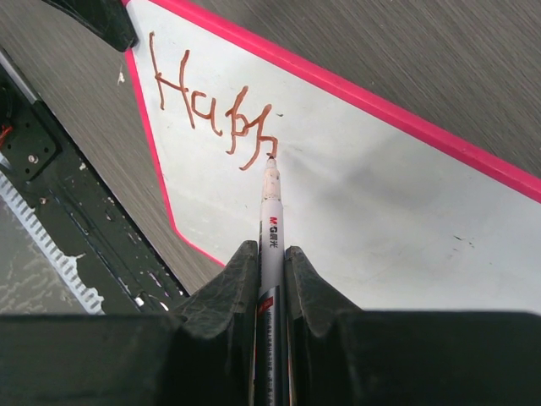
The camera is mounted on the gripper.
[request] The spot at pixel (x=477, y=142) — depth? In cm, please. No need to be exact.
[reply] Close to 34 cm.
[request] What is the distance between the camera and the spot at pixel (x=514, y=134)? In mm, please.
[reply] The depth is 328 mm.
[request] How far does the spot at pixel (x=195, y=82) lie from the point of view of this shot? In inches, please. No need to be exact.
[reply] Somewhere near 7 in.
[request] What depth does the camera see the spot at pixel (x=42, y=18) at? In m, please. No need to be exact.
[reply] Depth: 0.45 m.
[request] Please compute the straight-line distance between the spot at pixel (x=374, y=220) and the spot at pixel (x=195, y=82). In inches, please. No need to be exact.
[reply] They're about 5 in apart.
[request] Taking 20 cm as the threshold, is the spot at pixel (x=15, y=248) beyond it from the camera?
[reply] yes
